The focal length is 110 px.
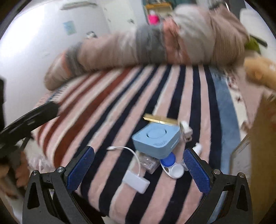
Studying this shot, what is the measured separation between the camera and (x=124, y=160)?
224 millimetres

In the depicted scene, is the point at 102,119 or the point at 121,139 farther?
the point at 102,119

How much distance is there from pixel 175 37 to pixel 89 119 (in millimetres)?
524

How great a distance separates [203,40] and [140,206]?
0.593 metres

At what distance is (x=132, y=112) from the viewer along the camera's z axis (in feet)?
1.051

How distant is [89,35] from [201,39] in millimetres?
2527

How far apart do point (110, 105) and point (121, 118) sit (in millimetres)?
85

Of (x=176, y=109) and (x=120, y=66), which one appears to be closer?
(x=176, y=109)

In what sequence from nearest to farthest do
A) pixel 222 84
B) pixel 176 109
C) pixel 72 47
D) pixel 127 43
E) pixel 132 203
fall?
pixel 132 203
pixel 176 109
pixel 222 84
pixel 127 43
pixel 72 47

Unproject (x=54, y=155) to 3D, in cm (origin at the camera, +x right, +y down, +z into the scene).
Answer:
(-28.6, 12.9, 26.7)

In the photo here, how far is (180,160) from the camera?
0.653 ft

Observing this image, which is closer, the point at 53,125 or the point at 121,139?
the point at 121,139

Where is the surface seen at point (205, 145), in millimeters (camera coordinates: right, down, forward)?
(154, 65, 201)

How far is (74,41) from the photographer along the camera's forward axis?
65.82 inches

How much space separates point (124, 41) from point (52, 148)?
0.600 m

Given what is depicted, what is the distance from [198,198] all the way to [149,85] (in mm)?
401

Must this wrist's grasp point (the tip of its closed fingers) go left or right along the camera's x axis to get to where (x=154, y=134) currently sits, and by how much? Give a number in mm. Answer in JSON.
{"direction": "right", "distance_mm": 30}

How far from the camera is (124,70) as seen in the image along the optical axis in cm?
55.7

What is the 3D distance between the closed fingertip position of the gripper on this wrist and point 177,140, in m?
0.099

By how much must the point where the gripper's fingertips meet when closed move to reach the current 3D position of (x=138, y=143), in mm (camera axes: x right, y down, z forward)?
(0, 13, 72)

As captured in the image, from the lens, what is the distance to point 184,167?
176 mm

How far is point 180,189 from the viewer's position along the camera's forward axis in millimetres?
157

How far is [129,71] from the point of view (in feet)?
1.749

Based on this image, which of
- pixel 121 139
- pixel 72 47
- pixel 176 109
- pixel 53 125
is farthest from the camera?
pixel 72 47

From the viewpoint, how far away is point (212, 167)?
0.165 metres

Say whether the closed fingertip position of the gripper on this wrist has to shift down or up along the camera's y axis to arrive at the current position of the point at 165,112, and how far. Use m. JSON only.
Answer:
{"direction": "up", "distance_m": 0.052}

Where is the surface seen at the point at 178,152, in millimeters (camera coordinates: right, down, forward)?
(89, 75, 211)
